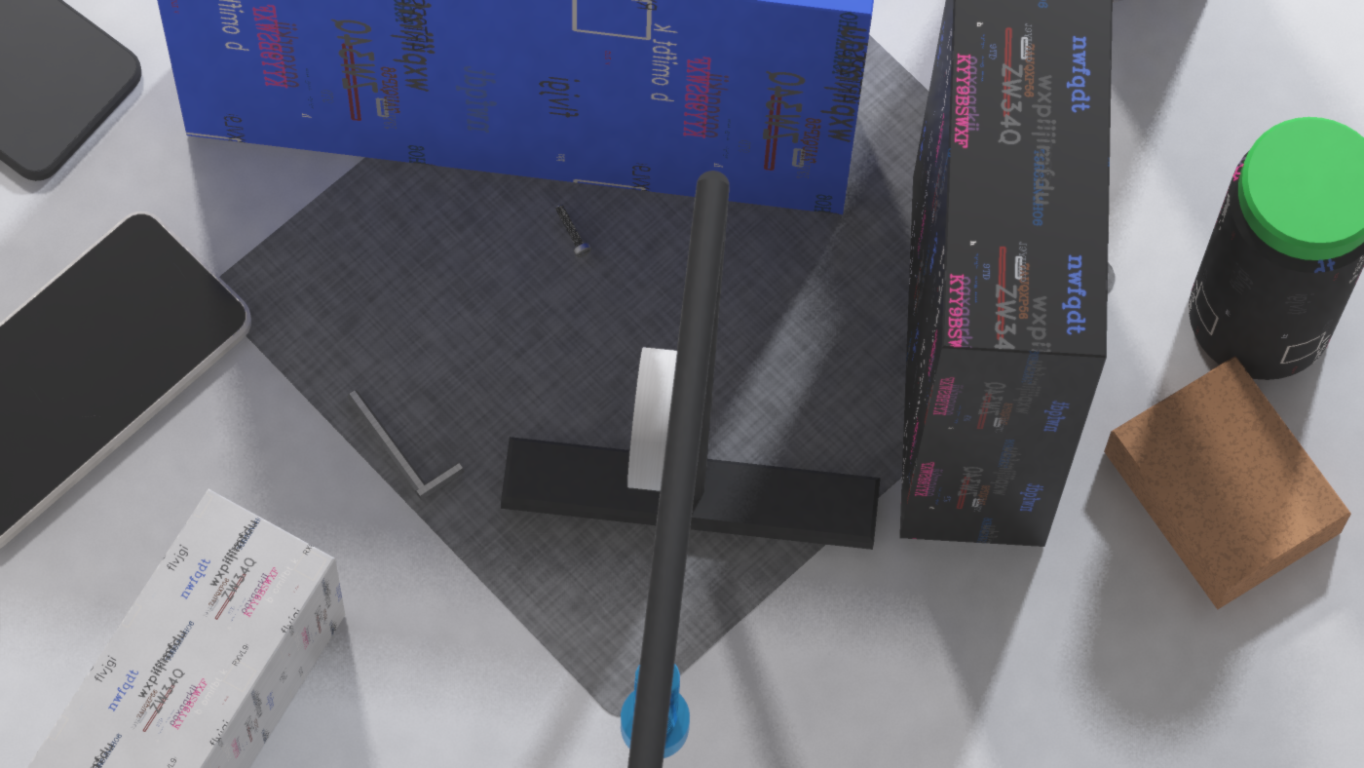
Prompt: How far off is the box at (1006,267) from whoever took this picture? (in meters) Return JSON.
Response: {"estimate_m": 1.51}

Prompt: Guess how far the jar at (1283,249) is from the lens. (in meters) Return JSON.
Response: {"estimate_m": 1.61}

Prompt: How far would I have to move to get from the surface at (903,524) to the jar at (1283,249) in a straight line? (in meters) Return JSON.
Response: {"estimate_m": 0.20}

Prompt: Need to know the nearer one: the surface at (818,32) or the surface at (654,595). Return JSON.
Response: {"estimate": "surface at (654,595)"}

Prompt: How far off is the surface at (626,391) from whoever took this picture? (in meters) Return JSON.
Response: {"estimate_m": 1.73}

